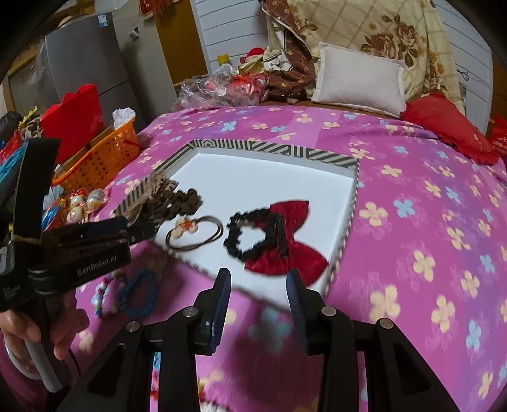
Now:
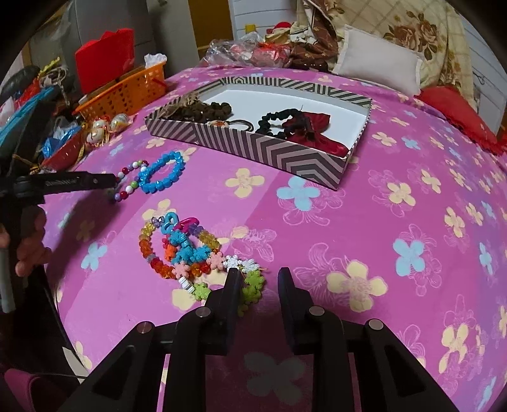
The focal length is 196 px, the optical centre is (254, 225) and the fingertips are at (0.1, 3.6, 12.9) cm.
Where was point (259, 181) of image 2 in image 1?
[230, 317]
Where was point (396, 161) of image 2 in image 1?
[387, 249]
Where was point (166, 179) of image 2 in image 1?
[144, 307]
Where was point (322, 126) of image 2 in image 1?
[299, 223]
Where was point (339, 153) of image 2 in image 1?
[314, 273]
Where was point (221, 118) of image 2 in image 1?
[188, 214]
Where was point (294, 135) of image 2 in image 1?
[264, 251]
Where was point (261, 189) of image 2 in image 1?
[232, 328]
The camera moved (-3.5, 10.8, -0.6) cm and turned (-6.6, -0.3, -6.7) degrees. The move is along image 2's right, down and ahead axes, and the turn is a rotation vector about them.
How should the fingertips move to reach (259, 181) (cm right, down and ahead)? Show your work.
In image 1: (230, 317)
Lens distortion: too large to triangulate
Estimated depth: about 18.6 cm
Right of the camera = (x - centre x) * depth / focal length = (259 - 254) * 18.6 / 196 = 0.5 cm
Down from the camera = (y - centre y) * depth / focal length = (181 - 225) * 18.6 / 196 = -4.2 cm
From the fingertips = (right, down, depth) - fingertips = (0.5, -4.2, 18.6) - (0.1, 3.6, 12.9) = (0.4, -7.8, 5.7) cm
Between the fingers? no
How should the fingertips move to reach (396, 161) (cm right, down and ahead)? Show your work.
In image 1: (387, 249)
Lens distortion: too large to triangulate
Estimated depth: about 19.4 cm
Right of the camera: about 18.4 cm
Down from the camera: about -8.3 cm
From the fingertips = (right, down, depth) - fingertips = (18.4, -8.3, 19.4) - (0.1, 3.6, 12.9) = (18.3, -11.9, 6.5) cm
Between the fingers? no
